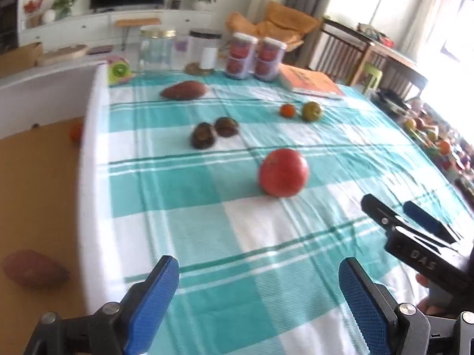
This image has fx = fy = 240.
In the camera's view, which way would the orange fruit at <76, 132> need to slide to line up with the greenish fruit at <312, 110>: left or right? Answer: right
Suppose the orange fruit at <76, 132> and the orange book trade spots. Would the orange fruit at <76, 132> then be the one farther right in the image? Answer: yes
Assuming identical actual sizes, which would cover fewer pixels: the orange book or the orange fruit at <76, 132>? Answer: the orange book
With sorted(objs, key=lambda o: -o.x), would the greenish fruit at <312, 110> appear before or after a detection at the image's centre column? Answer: before
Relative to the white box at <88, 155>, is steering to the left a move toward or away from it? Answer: toward
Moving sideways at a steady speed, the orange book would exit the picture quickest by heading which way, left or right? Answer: right
